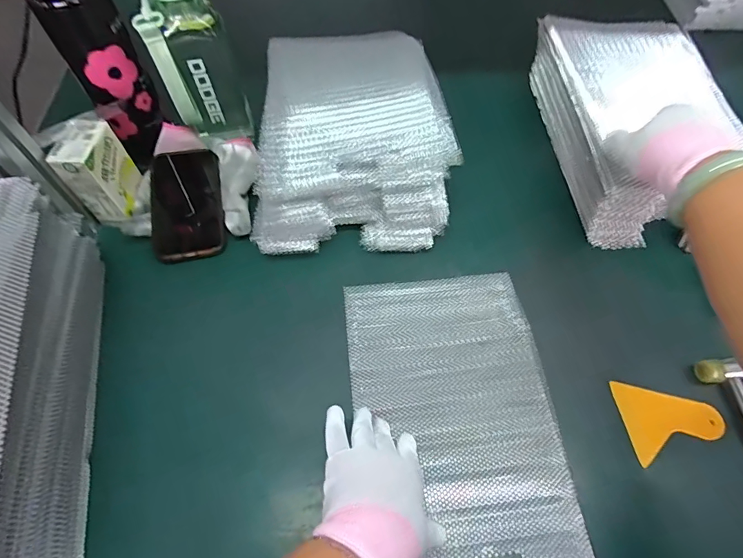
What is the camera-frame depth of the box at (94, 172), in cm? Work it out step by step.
Opposite edges: (64, 130), (133, 211)
True span across the line of sight ≈ 12.3 cm
Span in the image = √((133 - 64)² + (211 - 130)²) = 106 px
Focal length ≈ 430 px
Distance from the camera = focal length · true span / span in the image = 430 · 12.3 / 106 = 49.9 cm
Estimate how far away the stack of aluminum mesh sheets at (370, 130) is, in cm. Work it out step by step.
Opposite edges: (367, 33), (367, 251)
True span across the line of sight ≈ 27.3 cm
Span in the image = 251 - 33 = 218 px
Distance from the camera = focal length · true span / span in the image = 430 · 27.3 / 218 = 53.8 cm
